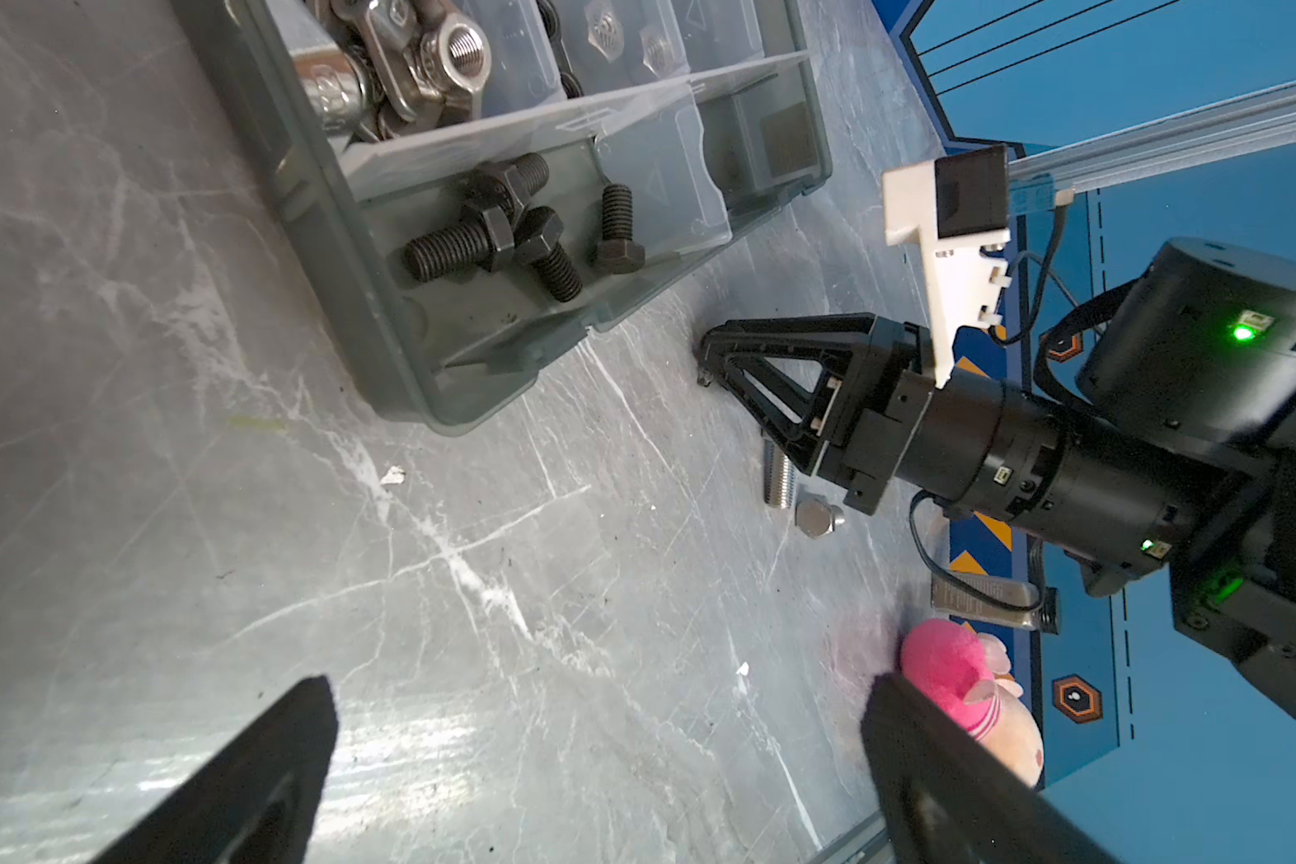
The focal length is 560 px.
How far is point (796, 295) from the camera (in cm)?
40.5
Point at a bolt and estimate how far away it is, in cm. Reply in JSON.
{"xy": [619, 255], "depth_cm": 23.8}
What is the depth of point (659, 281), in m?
0.224
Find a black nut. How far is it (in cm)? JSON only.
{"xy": [482, 210], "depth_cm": 18.8}
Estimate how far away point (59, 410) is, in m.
0.129
